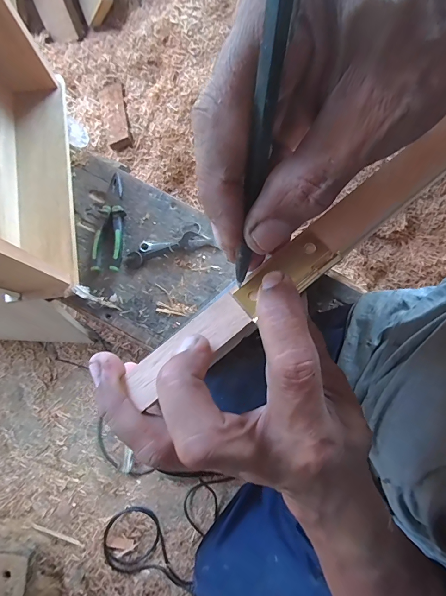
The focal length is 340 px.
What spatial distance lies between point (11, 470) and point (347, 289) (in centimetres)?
104.5

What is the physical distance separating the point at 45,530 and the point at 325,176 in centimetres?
119.5

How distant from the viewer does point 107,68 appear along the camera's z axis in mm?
1052

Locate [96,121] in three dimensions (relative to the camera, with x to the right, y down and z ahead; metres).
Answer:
(-0.363, -0.507, 0.990)

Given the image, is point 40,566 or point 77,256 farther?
point 40,566

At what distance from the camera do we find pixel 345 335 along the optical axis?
0.43 meters

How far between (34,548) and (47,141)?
1.00 meters

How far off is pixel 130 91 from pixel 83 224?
0.62 m

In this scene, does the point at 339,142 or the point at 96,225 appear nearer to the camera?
the point at 339,142

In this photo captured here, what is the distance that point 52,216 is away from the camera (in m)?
0.61

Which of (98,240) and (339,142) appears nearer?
(339,142)

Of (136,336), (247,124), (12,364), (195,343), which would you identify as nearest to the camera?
(247,124)

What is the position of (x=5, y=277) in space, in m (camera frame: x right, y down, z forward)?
(-0.303, -0.029, 0.479)

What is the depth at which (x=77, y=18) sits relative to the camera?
44.73 inches

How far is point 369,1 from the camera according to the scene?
9.4 cm

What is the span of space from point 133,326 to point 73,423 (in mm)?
620

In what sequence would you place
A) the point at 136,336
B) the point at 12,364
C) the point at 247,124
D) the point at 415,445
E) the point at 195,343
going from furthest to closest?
the point at 12,364, the point at 136,336, the point at 415,445, the point at 195,343, the point at 247,124

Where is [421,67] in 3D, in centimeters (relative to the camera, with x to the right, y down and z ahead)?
(6.0, -7.0, 10.5)

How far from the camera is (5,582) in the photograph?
84.5 cm

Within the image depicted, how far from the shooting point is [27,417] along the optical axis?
1025mm

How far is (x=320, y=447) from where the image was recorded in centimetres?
14.2

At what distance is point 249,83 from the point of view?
4.05 inches

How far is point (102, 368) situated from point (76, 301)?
0.46m
